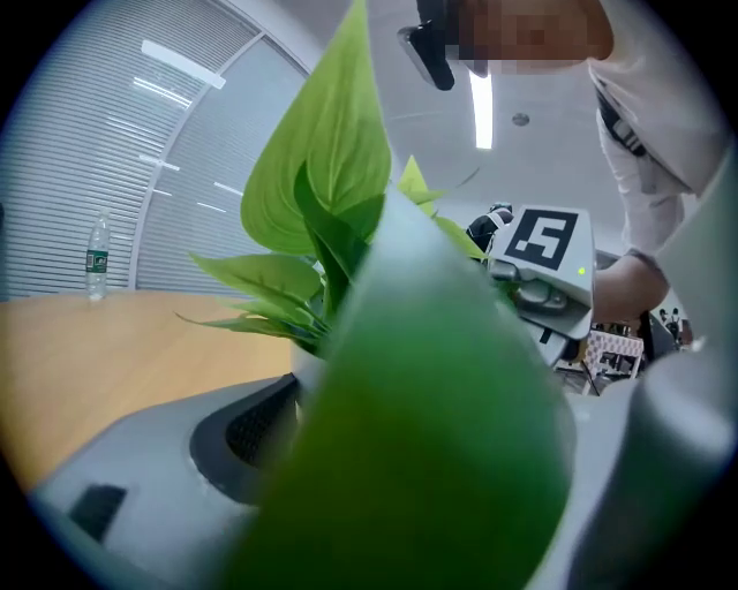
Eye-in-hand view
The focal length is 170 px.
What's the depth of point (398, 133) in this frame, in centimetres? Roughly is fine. 217 cm from the camera.
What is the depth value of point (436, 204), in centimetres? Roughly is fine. I'd estimate 306 cm.
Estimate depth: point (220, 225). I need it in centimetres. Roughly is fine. The depth is 66 cm.
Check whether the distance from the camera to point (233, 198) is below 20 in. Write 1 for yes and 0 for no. 0
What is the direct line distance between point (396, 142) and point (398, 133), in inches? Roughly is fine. Roughly 8 in.
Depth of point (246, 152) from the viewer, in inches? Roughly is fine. 26 in or so.
